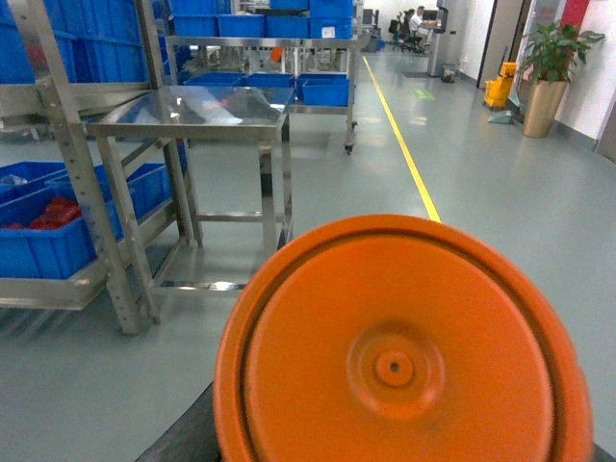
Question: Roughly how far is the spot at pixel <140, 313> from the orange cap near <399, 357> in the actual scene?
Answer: 161 cm

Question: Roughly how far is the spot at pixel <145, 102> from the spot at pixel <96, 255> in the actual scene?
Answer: 55 cm

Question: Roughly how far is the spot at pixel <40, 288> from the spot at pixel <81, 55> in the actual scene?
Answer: 77 cm

